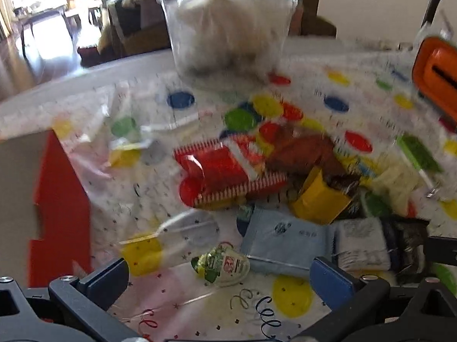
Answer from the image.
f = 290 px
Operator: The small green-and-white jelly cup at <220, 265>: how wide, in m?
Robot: about 0.04 metres
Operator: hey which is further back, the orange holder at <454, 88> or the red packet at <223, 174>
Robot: the orange holder
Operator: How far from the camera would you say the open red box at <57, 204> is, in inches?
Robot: about 8 inches
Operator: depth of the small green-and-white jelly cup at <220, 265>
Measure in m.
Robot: about 0.24 metres
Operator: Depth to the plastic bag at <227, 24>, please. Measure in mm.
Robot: about 348 millimetres
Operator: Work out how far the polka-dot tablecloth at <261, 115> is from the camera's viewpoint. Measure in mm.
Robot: about 402 millimetres
